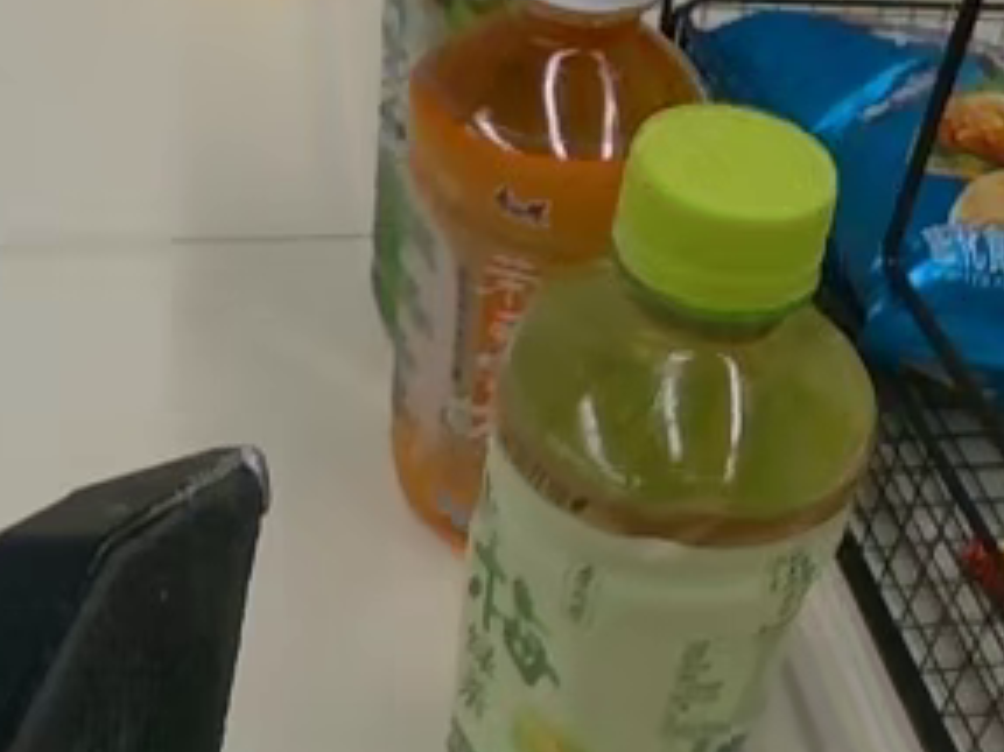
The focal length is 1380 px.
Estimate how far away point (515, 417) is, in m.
0.210
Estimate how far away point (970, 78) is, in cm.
36.5
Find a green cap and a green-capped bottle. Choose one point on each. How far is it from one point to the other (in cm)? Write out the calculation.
Green cap: at (725, 190), depth ≈ 19.1 cm
Green-capped bottle: at (683, 417), depth ≈ 20.1 cm
Difference in the image plane ≈ 3.2 cm
Depth difference = 20.1 - 19.1 = 1.0 cm
Distance = √(difference in the image plane² + depth difference²) = √(3.2² + 1.0²) = 3.4 cm
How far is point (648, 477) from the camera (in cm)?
20.1
